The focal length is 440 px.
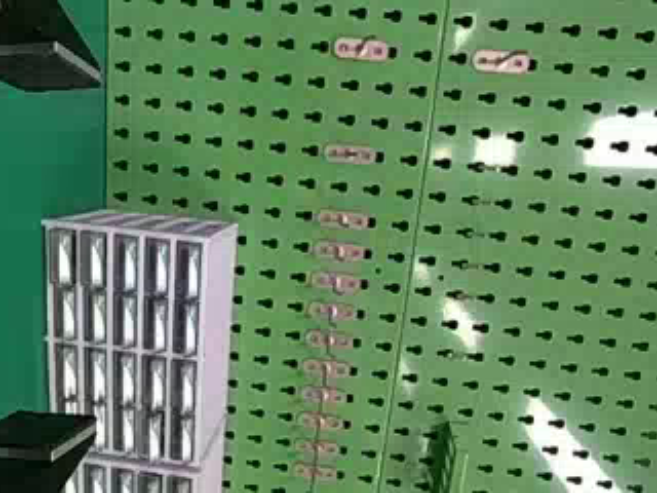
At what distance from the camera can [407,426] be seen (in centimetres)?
75.0

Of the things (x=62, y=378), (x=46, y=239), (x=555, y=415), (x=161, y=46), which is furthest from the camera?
(x=555, y=415)

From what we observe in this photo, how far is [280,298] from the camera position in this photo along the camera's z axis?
0.72m

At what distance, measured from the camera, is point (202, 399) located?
1.959 ft

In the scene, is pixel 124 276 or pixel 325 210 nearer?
pixel 124 276

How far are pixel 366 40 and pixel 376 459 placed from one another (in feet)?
2.21

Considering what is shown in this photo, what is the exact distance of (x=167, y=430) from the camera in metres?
0.59

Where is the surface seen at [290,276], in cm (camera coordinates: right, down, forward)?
(-6.2, 4.8, 71.5)

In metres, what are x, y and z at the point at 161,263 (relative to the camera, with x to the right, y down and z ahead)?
(-0.212, 0.022, 0.551)

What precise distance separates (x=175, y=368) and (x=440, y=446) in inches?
18.01

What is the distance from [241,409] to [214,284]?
279 mm

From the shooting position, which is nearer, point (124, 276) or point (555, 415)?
point (124, 276)

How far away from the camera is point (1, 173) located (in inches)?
18.80

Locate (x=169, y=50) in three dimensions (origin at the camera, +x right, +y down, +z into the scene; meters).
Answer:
(-0.239, -0.294, 0.653)

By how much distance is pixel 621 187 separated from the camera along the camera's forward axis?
66.4 cm

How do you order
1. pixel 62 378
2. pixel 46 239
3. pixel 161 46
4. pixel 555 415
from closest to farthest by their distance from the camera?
pixel 46 239
pixel 62 378
pixel 161 46
pixel 555 415

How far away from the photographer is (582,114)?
64.7 centimetres

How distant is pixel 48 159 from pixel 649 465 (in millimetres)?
1027

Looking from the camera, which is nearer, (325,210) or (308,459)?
(325,210)

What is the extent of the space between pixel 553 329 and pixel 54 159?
768 millimetres

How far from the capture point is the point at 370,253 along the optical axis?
728 millimetres

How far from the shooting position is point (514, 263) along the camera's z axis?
691 millimetres

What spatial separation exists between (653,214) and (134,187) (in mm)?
791
